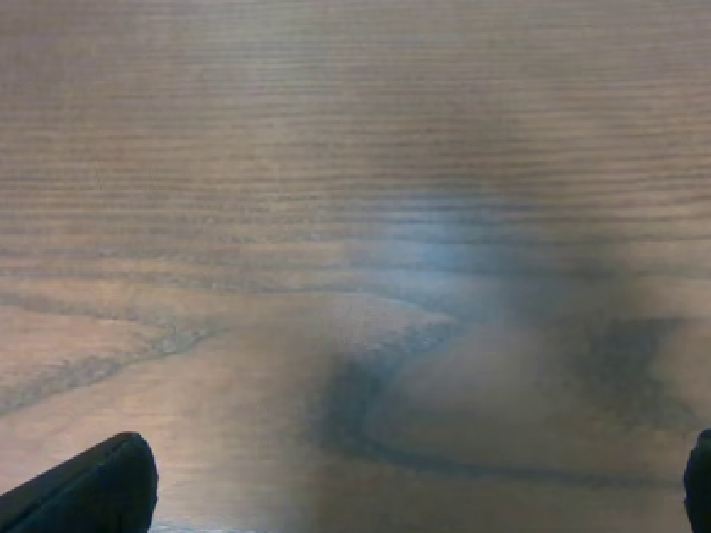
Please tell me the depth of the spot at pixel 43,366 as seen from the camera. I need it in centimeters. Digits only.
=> 19.2
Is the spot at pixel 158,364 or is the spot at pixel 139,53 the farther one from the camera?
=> spot at pixel 139,53
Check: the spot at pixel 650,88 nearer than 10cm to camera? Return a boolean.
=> False
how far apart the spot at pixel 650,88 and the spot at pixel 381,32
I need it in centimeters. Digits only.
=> 12.2
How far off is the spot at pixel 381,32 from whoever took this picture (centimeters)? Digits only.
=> 25.0
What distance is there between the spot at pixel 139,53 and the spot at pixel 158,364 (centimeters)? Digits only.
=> 14.4
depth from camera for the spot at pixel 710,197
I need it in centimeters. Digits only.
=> 20.2
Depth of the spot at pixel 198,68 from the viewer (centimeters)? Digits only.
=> 24.6
